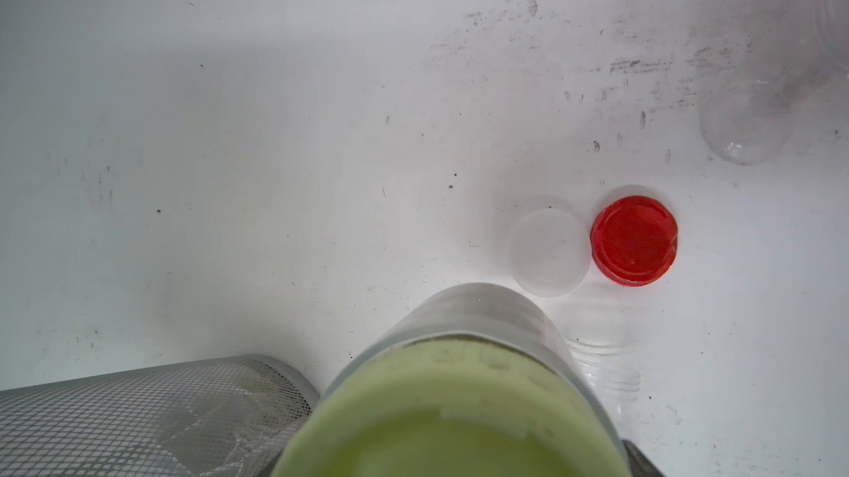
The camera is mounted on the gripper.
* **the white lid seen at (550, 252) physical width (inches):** 2.6
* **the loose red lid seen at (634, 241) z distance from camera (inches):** 10.0
